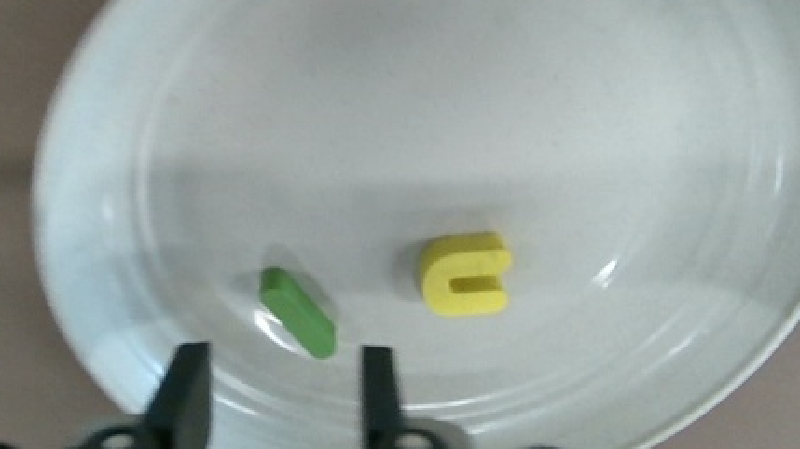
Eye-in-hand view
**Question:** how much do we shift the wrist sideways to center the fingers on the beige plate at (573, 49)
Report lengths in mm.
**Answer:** That's 67 millimeters right.

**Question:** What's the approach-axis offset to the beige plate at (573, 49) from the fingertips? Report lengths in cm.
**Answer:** Close to 1.6 centimeters.

